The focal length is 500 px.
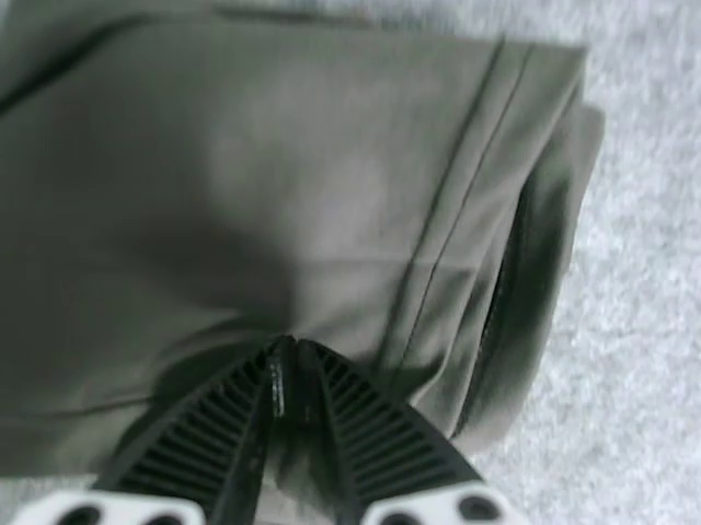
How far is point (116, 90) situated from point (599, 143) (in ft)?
0.468

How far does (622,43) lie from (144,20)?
0.141 m

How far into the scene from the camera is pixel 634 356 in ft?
0.546

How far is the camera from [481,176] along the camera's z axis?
0.465 feet

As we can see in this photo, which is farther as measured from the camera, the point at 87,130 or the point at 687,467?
the point at 687,467

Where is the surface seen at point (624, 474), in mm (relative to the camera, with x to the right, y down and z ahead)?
(97, 75, 172)

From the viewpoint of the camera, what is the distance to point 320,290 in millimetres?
145

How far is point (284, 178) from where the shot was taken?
0.453 feet

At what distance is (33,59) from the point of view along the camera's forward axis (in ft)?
0.451

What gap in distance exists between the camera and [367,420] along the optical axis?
96 mm

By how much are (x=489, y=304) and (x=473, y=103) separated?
5.9 centimetres

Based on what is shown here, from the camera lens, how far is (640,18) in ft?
0.497

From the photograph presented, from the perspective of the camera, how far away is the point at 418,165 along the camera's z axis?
0.467 ft

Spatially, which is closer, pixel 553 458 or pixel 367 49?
pixel 367 49

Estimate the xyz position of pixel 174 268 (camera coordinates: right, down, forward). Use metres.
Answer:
(-0.048, 0.003, 0.142)

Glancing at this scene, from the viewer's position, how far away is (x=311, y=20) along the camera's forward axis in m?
0.153

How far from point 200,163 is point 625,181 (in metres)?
0.131

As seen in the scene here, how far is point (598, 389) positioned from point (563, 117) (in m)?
0.092

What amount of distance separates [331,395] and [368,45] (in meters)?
0.094

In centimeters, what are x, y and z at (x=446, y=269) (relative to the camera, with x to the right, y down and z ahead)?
(3.0, 0.4, 14.6)

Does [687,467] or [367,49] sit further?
[687,467]
